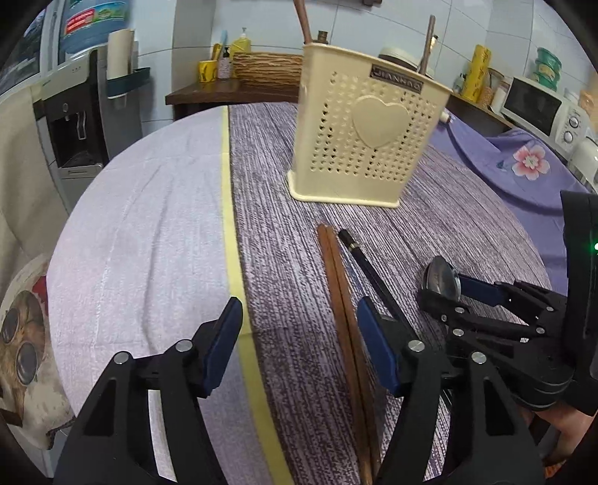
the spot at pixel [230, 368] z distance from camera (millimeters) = 118
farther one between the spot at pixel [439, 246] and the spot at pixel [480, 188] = spot at pixel [480, 188]
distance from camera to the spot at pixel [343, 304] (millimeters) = 155
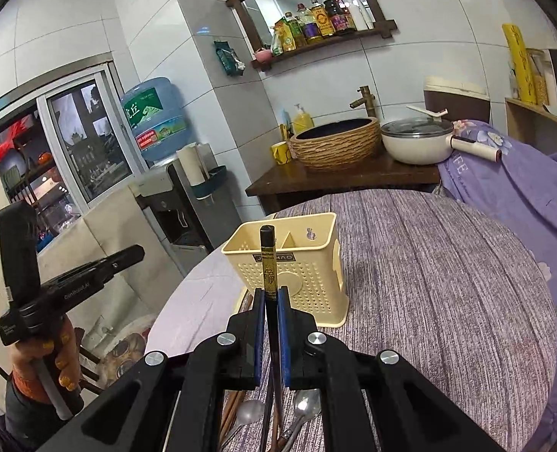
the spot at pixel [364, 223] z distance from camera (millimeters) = 511
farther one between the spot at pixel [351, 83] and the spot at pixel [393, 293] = spot at pixel [351, 83]
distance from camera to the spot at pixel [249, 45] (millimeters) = 1016
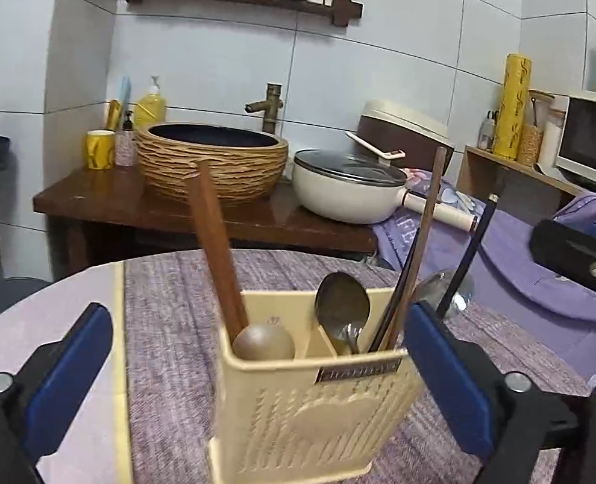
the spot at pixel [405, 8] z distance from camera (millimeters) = 1039
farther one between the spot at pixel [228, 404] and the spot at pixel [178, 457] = spot at pixel [178, 457]
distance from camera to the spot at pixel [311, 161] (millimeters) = 839
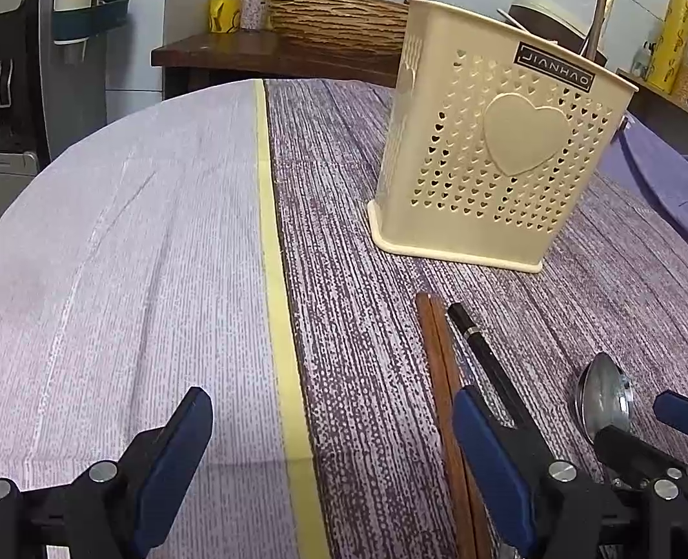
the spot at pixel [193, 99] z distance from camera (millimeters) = 412
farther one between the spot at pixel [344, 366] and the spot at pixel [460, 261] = spot at pixel [460, 261]
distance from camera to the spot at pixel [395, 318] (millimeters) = 213
